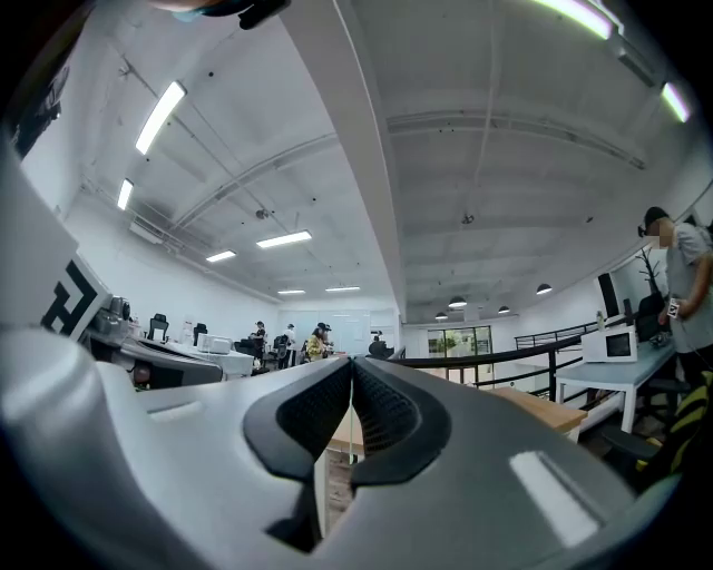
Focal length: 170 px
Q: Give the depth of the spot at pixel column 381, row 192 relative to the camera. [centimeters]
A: Close to 118.3 cm.
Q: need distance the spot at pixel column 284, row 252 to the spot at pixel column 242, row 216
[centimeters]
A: I'd say 175.4 cm.
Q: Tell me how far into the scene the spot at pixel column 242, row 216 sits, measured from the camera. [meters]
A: Depth: 3.463 m.
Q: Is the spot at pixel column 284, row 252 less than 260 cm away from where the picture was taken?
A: no
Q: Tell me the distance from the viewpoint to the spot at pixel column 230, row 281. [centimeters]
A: I'd say 529.7 cm.
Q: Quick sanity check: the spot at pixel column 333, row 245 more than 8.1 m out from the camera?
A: no
